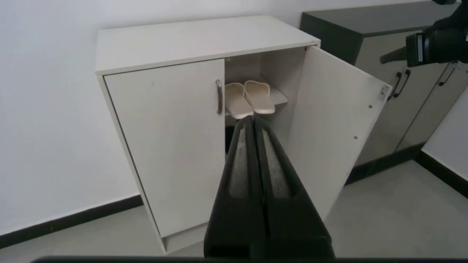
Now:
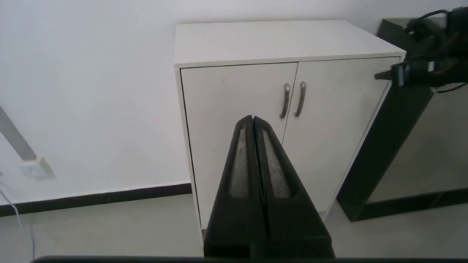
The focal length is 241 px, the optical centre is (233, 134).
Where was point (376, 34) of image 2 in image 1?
[298, 26]
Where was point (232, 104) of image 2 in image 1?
[167, 107]
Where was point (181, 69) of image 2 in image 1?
[104, 76]
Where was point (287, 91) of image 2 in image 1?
[219, 87]
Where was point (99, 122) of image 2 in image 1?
[26, 145]
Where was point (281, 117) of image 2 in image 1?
[218, 113]
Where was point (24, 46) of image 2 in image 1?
out of view
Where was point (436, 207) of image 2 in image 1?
[373, 174]
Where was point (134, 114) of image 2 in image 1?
[67, 130]
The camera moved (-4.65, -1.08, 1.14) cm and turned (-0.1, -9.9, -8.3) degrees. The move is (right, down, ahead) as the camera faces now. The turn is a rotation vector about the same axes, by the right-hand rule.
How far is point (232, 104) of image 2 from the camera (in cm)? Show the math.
Same point in image 1: (167, 107)
Lens distortion: small
Corrected for the turn = (167, 107) rotated by (0.1, 9.9, 8.3) degrees = (214, 101)
Shift in x = 214 - 232 = -18 px
Pixels from centre = 214 - 233 = -19 px
Depth = (focal length * move right - pixels from centre * move ahead) / shift = (241 * (-4.65) - (-19) * 1.14) / (-18) = (-1120.65 - (-21.66)) / (-18) = -1098.99 / (-18) = 61.1 cm
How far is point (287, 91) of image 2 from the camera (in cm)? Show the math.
Same point in image 1: (219, 87)
Lens distortion: small
Corrected for the turn = (219, 87) rotated by (0.1, 9.9, 8.3) degrees = (268, 88)
Shift in x = 268 - 287 = -19 px
Pixels from centre = 268 - 233 = 35 px
Depth = (focal length * move right - pixels from centre * move ahead) / shift = (241 * (-4.65) - 35 * 1.14) / (-19) = (-1120.65 - 39.9) / (-19) = -1160.55 / (-19) = 61.1 cm
